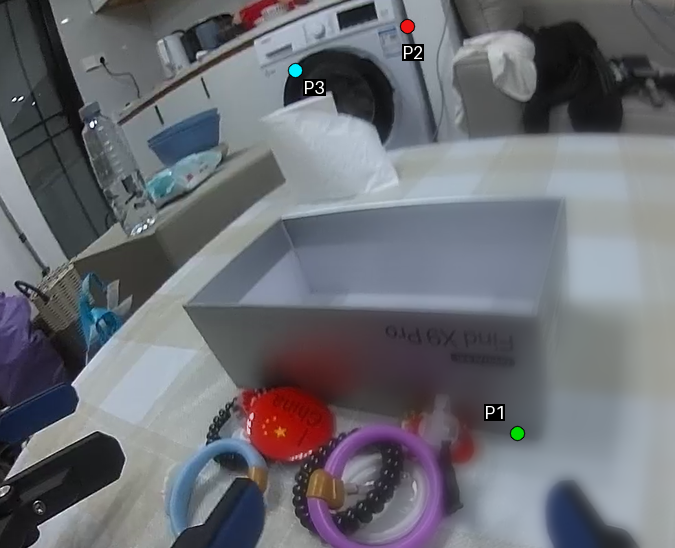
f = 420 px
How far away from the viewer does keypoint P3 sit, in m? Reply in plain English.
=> 1.470 metres.
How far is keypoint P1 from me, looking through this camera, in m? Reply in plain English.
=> Estimated at 0.148 metres.
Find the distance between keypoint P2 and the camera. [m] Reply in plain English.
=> 1.304 metres.
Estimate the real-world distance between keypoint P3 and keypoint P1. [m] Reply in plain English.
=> approx 1.585 metres
